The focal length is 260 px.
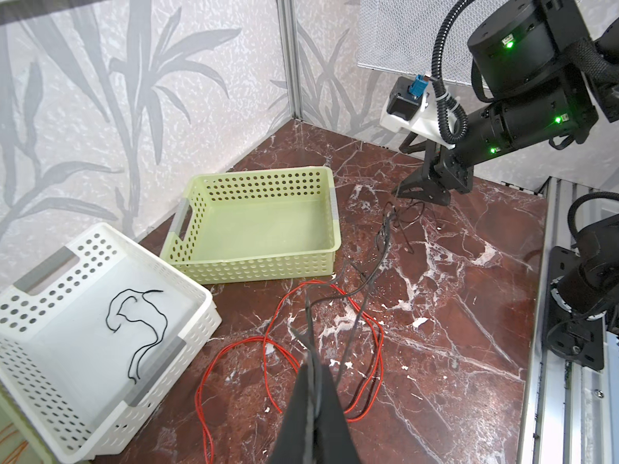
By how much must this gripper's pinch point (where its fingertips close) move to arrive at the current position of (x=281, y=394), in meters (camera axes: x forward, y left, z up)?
(0.277, 0.042, -0.166)

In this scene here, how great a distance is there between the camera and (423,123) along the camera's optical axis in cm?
30.1

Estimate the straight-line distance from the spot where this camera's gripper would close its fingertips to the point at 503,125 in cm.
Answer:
31.2

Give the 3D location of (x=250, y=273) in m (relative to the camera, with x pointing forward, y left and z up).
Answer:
(0.461, 0.103, -0.069)

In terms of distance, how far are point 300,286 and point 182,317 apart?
204 mm

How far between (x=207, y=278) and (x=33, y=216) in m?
0.295

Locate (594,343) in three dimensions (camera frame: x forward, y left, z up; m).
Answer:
(0.369, -0.416, -0.153)

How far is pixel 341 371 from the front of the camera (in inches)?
15.00

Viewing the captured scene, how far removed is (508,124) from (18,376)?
2.158 ft

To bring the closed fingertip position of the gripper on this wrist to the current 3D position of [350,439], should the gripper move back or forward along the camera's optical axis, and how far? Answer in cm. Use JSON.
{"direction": "back", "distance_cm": 3.2}

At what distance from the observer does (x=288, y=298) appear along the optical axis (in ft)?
1.507

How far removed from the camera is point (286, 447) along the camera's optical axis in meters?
0.061

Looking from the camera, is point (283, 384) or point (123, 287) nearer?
point (283, 384)

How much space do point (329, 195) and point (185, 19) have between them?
0.438 m

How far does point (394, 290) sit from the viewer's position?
1.494 feet

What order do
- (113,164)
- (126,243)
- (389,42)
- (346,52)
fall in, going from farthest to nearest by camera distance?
1. (346,52)
2. (389,42)
3. (113,164)
4. (126,243)

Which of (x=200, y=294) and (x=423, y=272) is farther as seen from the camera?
(x=423, y=272)

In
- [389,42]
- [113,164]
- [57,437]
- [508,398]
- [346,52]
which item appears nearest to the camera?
[57,437]

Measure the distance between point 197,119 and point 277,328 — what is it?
491 mm

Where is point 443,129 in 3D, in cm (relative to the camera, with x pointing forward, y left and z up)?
(28.7, -15.0, 10.7)

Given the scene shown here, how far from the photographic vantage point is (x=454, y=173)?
12.28 inches

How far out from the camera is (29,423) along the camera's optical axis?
0.996 feet

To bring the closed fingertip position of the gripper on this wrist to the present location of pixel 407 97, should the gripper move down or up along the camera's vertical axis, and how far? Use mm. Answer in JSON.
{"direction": "up", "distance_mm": 190}

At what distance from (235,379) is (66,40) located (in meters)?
0.540

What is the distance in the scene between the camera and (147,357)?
410 millimetres

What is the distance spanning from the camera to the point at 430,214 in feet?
1.825

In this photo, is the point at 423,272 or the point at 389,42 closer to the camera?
the point at 423,272
